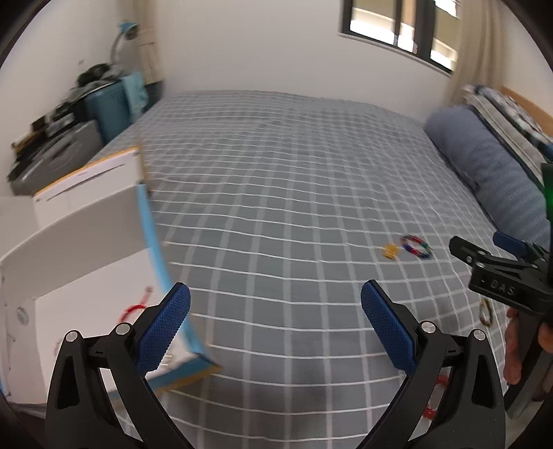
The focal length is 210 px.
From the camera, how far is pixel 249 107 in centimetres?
82.6

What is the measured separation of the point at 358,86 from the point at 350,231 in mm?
951

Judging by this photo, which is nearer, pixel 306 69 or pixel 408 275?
pixel 408 275

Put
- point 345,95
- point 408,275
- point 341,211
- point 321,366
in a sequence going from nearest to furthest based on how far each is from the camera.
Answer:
1. point 321,366
2. point 408,275
3. point 341,211
4. point 345,95

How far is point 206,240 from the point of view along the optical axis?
333mm

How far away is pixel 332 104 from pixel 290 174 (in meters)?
0.654

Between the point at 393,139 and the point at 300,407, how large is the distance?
0.975 meters

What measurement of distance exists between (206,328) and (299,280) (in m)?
0.143

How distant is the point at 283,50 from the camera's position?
0.789m

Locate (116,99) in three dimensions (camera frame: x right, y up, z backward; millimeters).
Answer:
(-724, 582, -627)

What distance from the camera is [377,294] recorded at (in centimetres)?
9.3

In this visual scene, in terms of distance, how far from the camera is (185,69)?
2.826 ft

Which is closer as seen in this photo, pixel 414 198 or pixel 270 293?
pixel 270 293

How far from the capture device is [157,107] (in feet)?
2.760

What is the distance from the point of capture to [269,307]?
10.28 inches

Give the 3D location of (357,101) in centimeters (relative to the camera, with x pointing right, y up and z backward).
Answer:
(44.1, 68.1, -94.0)

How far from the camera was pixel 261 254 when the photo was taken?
1.058ft
